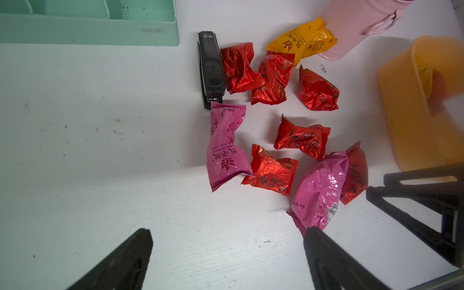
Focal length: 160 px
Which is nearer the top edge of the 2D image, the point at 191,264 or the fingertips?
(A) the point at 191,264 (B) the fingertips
B
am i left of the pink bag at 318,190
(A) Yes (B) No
A
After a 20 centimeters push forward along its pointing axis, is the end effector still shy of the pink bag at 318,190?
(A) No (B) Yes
A
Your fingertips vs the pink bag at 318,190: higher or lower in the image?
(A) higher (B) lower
B
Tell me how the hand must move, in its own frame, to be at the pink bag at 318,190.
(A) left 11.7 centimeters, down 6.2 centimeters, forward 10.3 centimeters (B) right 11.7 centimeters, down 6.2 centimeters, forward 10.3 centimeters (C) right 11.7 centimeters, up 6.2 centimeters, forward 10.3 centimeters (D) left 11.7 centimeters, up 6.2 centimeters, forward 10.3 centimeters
B
